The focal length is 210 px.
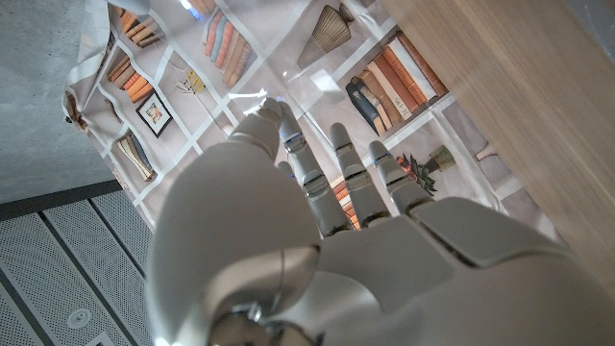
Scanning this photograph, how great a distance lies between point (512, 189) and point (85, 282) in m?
1.655

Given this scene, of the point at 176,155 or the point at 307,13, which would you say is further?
the point at 176,155

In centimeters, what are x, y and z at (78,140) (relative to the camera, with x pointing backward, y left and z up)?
(-100.4, 105.2, 16.3)

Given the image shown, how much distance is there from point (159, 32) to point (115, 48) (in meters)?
0.180

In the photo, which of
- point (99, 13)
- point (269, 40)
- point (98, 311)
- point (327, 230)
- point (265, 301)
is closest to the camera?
point (265, 301)

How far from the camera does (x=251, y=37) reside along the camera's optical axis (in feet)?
1.650

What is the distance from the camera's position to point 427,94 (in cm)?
40.7

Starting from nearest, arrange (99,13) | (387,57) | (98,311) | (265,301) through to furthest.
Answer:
1. (265,301)
2. (387,57)
3. (99,13)
4. (98,311)

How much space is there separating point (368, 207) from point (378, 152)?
0.196ft

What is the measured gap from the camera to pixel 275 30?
48.1 cm

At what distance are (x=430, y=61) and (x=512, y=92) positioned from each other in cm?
15.8

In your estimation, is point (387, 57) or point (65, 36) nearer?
point (387, 57)

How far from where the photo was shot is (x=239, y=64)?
0.524 metres

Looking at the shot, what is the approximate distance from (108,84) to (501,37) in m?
0.958

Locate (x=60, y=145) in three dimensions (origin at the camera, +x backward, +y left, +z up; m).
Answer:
(-0.959, 1.087, 0.136)

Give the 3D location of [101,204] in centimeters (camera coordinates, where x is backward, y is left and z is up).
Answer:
(-130.0, 122.3, -14.4)

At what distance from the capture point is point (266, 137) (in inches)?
3.79

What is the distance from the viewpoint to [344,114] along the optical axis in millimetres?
461

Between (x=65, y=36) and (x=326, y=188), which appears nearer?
(x=326, y=188)

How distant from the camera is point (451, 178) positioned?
415 mm

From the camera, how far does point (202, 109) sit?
58.1 centimetres

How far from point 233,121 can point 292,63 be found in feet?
0.660

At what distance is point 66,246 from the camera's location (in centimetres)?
107.8
